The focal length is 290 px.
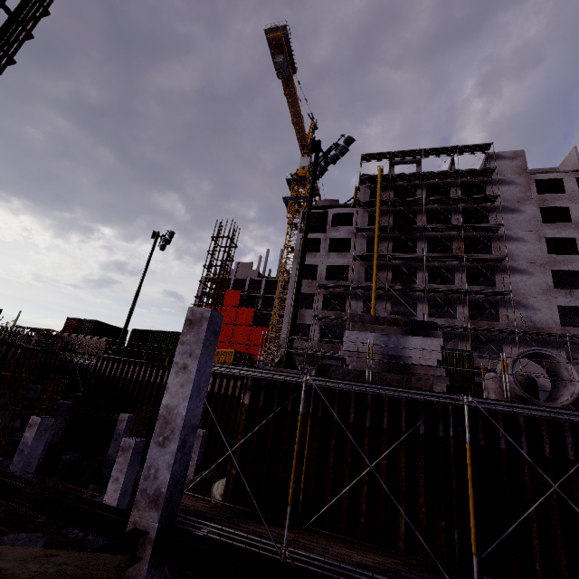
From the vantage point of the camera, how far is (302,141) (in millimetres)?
58656

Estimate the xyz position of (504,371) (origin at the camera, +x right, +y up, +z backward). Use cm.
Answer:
(663, -253, -893)

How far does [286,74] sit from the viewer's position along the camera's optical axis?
44.7 m

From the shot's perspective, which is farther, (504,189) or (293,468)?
(504,189)

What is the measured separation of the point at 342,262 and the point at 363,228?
5049mm

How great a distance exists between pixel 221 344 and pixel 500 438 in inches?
2279

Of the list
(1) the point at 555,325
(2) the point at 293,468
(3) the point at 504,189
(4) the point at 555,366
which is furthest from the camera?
(3) the point at 504,189

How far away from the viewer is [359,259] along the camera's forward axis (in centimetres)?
3612

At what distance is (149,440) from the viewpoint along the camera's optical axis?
18594 mm

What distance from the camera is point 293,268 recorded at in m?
38.7

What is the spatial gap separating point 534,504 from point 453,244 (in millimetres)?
32241

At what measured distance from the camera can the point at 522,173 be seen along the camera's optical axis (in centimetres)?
3559

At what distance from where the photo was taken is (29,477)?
12.1 m

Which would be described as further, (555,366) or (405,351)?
(405,351)

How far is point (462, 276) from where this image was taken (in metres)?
32.8

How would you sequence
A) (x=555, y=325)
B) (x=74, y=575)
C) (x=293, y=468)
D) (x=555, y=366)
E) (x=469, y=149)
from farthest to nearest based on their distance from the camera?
(x=469, y=149)
(x=555, y=325)
(x=555, y=366)
(x=293, y=468)
(x=74, y=575)

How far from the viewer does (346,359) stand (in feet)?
42.1

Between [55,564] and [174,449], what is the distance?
6.52 feet

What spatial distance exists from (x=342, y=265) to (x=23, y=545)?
33696mm

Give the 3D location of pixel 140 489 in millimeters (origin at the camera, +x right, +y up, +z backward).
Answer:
(-2775, -3737, -5398)

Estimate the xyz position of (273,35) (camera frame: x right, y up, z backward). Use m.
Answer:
(-2.27, 36.40, -41.53)

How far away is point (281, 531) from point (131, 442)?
673 centimetres

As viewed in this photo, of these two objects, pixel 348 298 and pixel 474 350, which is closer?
pixel 348 298
